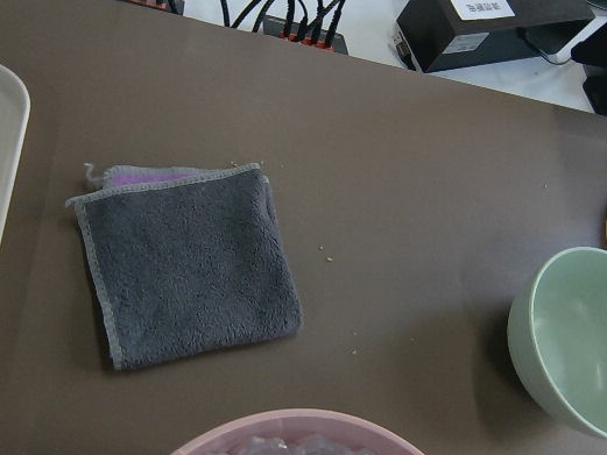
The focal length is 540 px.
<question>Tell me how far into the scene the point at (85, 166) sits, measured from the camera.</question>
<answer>35.4 centimeters.</answer>
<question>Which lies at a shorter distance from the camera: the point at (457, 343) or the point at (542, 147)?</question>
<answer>Closer: the point at (457, 343)</answer>
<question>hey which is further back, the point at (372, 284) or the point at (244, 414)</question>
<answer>My answer is the point at (372, 284).</answer>
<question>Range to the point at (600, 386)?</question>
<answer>It's 40.3 centimeters away.</answer>
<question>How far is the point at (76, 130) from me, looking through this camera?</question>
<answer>Roughly 36.3 centimeters.</answer>
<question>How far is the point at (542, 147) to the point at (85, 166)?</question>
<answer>39.4 centimeters</answer>
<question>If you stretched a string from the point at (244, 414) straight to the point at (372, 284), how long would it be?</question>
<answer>About 13.0 centimeters apart.</answer>
